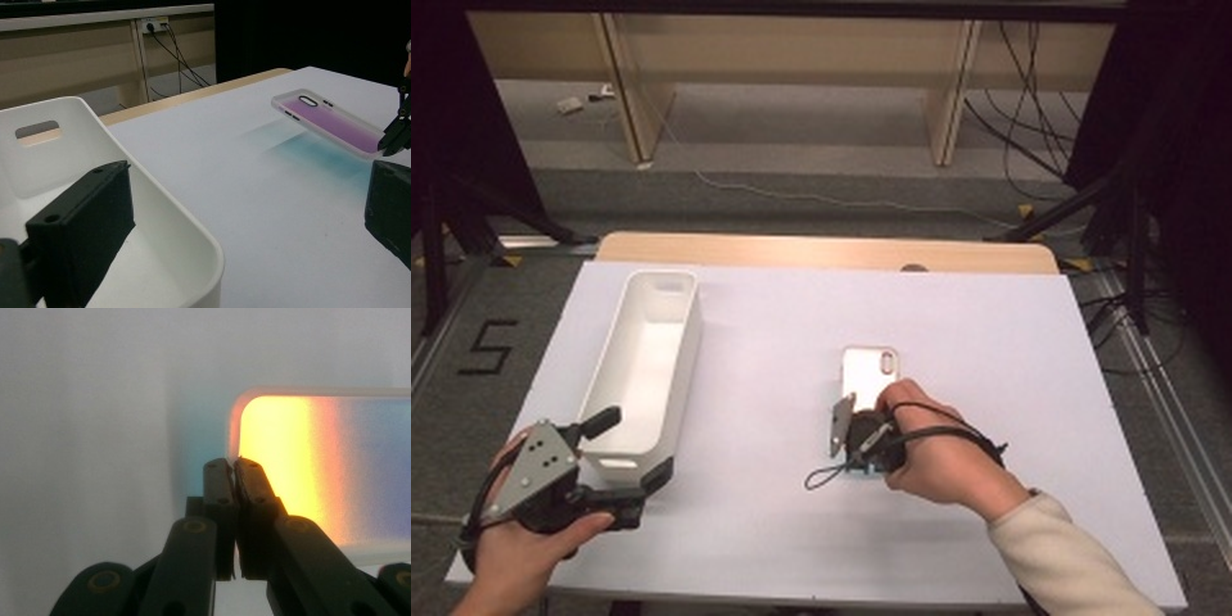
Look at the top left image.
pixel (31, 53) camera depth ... 135.7 centimeters.
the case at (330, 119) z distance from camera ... 33.8 centimeters.
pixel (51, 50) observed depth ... 139.5 centimeters.
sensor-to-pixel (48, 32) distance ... 135.3 centimeters.
